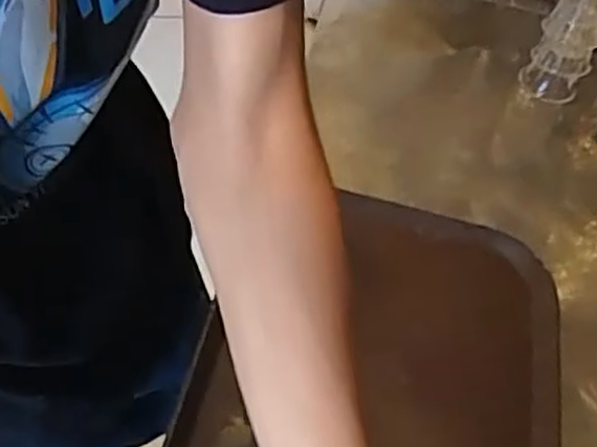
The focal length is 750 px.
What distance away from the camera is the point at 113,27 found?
12.51 inches

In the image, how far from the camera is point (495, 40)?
1106mm

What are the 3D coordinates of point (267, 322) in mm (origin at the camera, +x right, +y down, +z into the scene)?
(-15, 44, 336)

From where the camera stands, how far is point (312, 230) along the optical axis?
34.3 centimetres

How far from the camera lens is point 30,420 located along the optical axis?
0.493 metres

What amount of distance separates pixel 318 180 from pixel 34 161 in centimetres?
15.0

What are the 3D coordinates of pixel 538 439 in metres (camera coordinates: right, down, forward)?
(0.199, 0.181, 0.658)

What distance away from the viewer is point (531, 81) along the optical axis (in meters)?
0.920

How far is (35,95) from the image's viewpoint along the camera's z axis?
0.304m

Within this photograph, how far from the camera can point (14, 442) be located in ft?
1.613

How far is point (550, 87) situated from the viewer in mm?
943

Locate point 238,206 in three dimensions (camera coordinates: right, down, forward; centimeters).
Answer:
(-2.9, -0.8, 34.3)

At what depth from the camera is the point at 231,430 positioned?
617 millimetres

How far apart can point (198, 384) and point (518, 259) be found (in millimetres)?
341
